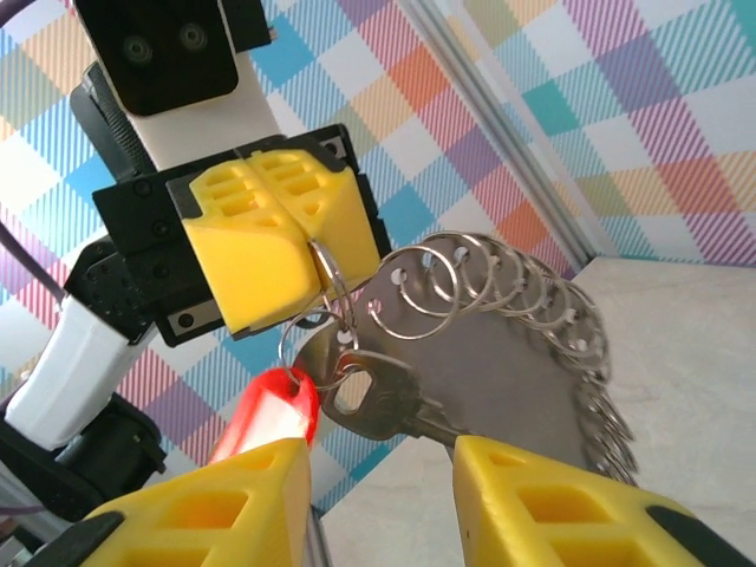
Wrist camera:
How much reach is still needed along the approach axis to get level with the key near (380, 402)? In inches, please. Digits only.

1.4

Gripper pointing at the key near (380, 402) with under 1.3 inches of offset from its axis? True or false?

True.

